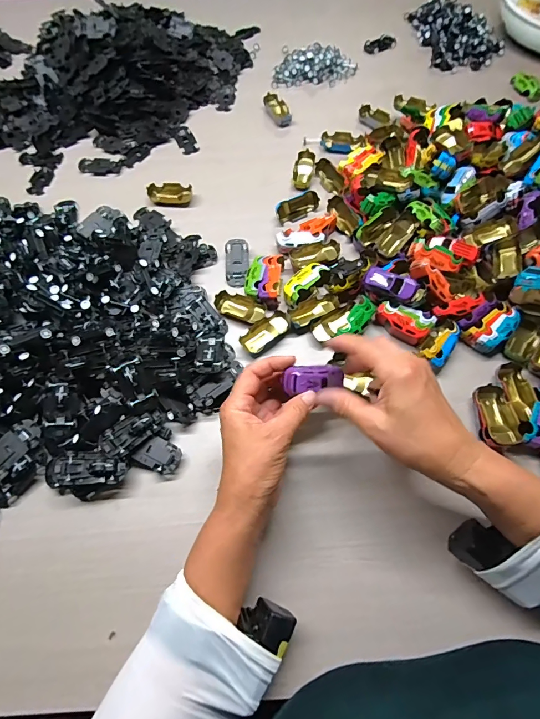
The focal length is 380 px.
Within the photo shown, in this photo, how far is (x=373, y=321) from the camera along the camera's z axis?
1.505ft

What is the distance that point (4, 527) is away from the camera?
1.233 feet

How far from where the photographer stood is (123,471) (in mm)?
374

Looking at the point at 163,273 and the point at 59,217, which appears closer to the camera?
the point at 163,273

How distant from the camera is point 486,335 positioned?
421 millimetres

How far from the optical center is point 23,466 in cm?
37.5

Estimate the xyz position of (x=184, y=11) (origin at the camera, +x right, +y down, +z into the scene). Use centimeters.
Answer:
(-17.2, -69.7, 75.2)

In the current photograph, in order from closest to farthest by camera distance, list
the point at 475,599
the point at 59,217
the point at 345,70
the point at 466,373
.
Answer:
1. the point at 475,599
2. the point at 466,373
3. the point at 59,217
4. the point at 345,70

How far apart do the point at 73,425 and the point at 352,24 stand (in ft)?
2.896

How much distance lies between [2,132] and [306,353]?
61.2 cm

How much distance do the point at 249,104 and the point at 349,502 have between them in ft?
2.125

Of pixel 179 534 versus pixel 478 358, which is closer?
pixel 179 534

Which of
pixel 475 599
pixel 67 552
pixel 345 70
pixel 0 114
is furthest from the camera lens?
pixel 345 70

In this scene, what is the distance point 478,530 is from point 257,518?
193mm

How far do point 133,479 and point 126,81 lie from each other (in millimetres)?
601

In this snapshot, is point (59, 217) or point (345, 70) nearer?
point (59, 217)

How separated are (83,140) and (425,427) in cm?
66.9

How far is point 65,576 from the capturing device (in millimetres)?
366

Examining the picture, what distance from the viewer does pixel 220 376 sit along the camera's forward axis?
41.2 cm

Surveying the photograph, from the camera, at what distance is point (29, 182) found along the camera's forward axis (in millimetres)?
564

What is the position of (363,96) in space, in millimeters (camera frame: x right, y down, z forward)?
(162, -457, 652)

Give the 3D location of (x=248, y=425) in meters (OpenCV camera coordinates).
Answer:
(-0.018, 0.056, 0.317)

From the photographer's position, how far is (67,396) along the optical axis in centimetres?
37.5
